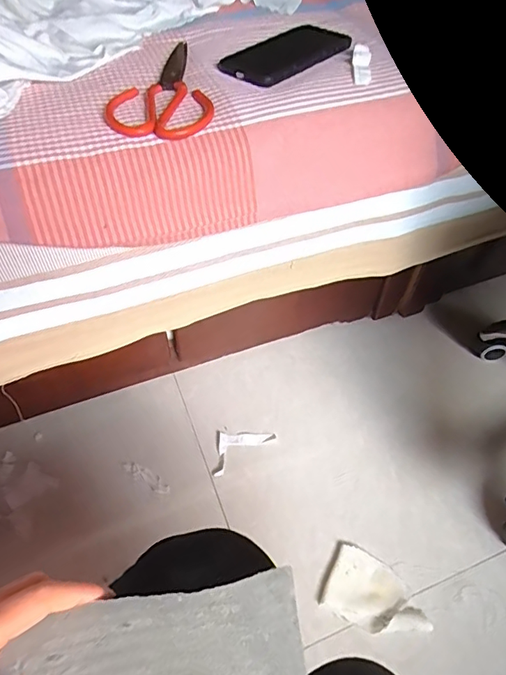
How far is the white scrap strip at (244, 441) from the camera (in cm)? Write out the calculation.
Edge pixels: (216, 439), (276, 439)
Real size parallel to the image plane ≈ 10.4 cm
Size in the image = 276 - 216 = 60 px
Focal length ≈ 490 px
Depth = focal length × real size / size in the image = 490 × 10.4 / 60 = 84.9 cm
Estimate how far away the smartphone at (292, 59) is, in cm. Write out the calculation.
Edge pixels: (233, 77), (340, 33)
Real size parallel to the image plane ≈ 14.1 cm
Size in the image = √((340 - 233)² + (77 - 33)²) = 116 px
Depth = focal length × real size / size in the image = 490 × 14.1 / 116 = 59.6 cm
